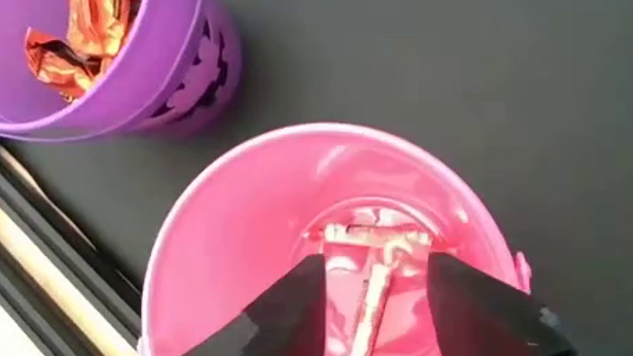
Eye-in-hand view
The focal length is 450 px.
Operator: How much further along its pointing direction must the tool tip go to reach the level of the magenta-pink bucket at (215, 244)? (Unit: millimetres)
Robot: 86 mm
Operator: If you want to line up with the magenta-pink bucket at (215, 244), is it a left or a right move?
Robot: left
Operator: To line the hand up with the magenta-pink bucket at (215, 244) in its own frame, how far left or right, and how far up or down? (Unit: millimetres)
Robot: 63 mm to the left and 32 mm down
